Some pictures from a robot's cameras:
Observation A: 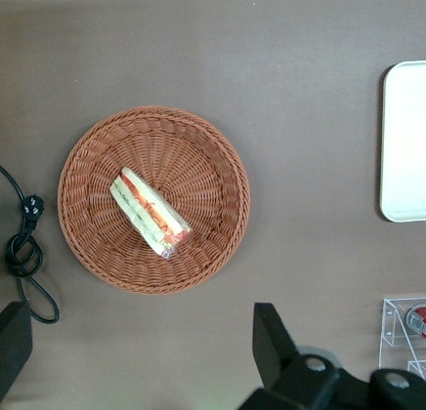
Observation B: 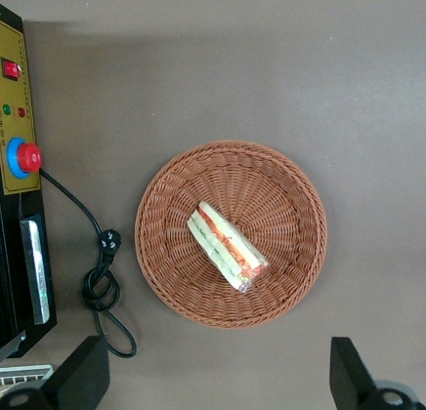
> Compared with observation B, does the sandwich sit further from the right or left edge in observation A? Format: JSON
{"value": "right"}
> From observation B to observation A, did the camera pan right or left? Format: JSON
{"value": "right"}
